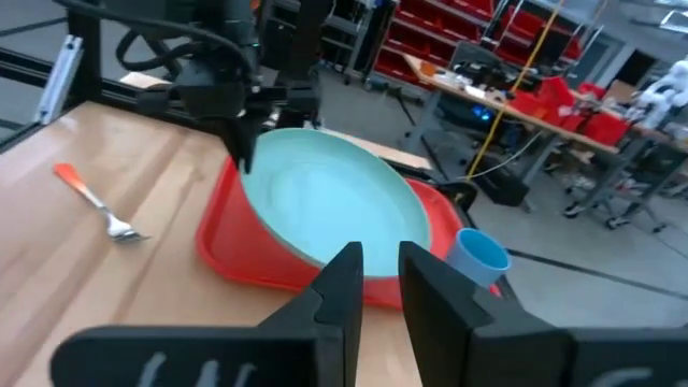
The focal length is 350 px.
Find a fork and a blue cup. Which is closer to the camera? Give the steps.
Fork: at (123, 232), depth: about 40.5 cm
Blue cup: at (486, 253), depth: about 48.3 cm
Depths: 40.5 < 48.3
Closer: fork
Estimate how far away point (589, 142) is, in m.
2.59
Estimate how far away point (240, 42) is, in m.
0.30
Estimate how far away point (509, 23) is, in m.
3.77
